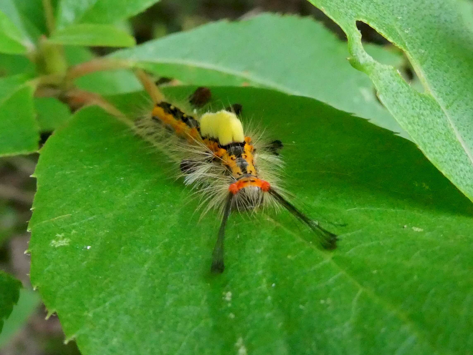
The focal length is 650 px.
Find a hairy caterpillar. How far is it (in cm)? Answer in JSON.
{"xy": [222, 162], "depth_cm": 7.1}
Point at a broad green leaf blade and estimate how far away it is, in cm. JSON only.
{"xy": [269, 61], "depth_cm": 9.3}
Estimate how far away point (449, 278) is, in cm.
5.1
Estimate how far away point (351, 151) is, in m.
0.06
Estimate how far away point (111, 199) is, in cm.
6.2
